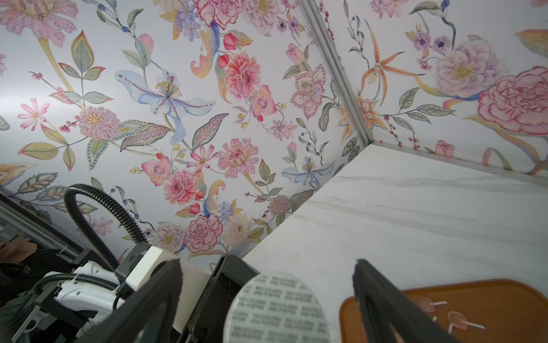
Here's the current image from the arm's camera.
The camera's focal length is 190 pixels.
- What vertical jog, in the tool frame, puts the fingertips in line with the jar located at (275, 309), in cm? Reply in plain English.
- In the wrist camera image, the vertical offset of the jar located at (275, 309) from the gripper's pointing line is 1.1 cm down.
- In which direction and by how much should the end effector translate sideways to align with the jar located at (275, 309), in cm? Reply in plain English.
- Centering the tool tip on the jar located at (275, 309) calls for a sideways translation of 0.3 cm right.
